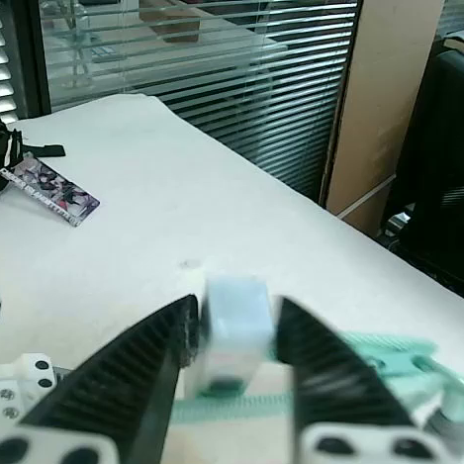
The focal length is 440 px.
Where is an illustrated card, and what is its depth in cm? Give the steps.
Location: (51, 187)
Edge pixels: (17, 164), (88, 214)
Apparent size = √((88 - 17)² + (214 - 164)²) = 87 px
Physical size ≈ 9.4 cm
Depth = focal length · physical size / apparent size = 440 · 9.4 / 87 = 47.5 cm
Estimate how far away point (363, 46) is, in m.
0.95
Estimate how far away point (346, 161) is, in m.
1.11
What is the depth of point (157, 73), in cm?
77.8
